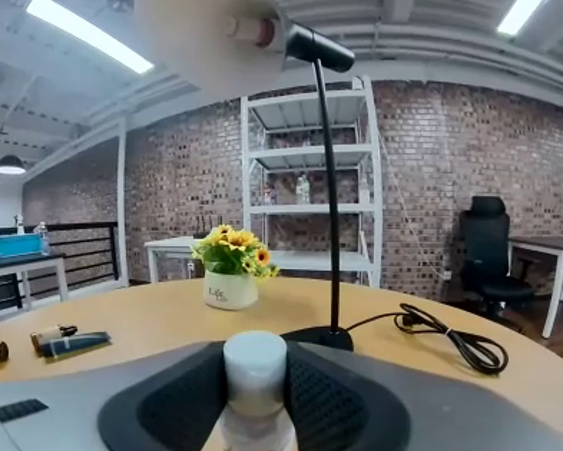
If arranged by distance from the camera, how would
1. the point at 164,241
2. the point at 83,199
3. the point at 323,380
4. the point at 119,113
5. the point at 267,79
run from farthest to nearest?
the point at 83,199, the point at 119,113, the point at 164,241, the point at 267,79, the point at 323,380

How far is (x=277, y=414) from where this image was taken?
0.300 ft

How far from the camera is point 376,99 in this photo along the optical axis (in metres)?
2.048

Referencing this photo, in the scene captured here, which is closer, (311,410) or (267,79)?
(311,410)

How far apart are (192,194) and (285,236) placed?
50.31 inches

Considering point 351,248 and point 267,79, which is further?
point 351,248

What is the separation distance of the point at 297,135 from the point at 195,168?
1.285 meters

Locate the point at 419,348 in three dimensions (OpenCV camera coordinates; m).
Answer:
(0.215, 0.184, 0.278)

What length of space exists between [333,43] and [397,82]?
243.6 cm

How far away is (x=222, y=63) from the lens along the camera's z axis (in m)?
0.206

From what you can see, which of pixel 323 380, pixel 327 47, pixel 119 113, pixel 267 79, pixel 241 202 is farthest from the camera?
pixel 119 113

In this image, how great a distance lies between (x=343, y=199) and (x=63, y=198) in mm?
5313

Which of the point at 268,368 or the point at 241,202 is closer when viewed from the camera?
the point at 268,368

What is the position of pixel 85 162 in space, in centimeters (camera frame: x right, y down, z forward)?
(-365.4, -125.2, 304.6)

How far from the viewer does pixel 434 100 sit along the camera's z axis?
1.913 m

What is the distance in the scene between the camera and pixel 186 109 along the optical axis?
2.506 metres

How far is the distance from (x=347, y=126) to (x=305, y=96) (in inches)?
28.55

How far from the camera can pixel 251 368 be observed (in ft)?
0.277

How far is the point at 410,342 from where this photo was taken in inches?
11.70

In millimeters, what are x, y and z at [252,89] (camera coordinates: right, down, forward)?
(-30, -157, 225)

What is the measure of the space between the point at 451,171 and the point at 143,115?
157.50 inches

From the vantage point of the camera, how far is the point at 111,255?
104.66 inches

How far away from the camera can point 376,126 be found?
1459 millimetres
